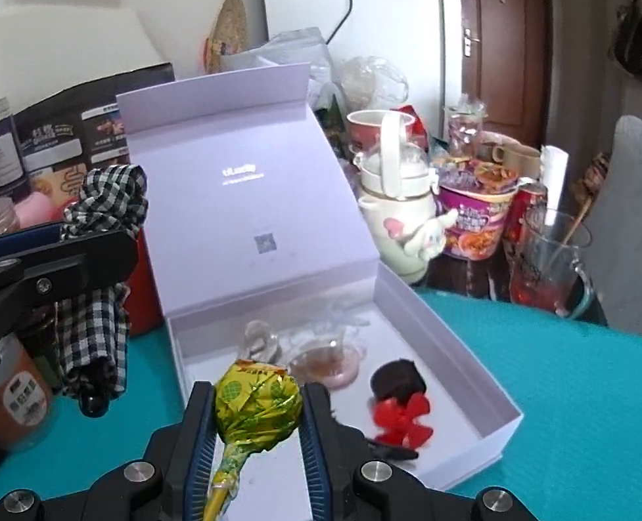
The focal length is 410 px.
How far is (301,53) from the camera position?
0.585 metres

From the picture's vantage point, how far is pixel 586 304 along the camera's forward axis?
1.169 feet

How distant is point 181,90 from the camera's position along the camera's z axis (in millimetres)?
393

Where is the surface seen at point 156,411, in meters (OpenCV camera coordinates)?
(-0.145, 0.135, 0.321)

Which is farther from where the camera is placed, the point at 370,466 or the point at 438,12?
the point at 438,12

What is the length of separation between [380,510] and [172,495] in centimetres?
4.2

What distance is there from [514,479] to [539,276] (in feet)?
0.725

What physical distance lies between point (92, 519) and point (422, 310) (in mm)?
335

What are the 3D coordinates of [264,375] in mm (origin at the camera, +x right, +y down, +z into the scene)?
(-15, 32, 108)

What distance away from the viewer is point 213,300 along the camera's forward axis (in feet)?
1.177

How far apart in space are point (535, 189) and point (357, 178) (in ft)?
0.940

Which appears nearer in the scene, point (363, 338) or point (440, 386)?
point (440, 386)

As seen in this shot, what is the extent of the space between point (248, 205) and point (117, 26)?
1.526ft

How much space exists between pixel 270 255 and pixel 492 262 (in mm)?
325

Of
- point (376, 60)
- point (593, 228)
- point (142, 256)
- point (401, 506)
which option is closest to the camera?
point (401, 506)

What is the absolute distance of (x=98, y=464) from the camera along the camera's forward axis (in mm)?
268

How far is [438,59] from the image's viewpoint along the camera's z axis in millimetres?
903

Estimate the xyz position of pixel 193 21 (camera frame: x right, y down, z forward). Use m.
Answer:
(-0.258, -0.537, 0.751)

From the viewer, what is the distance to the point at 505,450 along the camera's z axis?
11.16 inches

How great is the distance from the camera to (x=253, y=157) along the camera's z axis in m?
0.425

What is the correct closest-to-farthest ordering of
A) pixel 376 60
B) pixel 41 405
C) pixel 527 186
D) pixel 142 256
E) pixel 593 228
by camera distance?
pixel 41 405
pixel 142 256
pixel 527 186
pixel 376 60
pixel 593 228

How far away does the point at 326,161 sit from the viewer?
1.458 feet

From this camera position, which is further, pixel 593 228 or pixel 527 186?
pixel 593 228
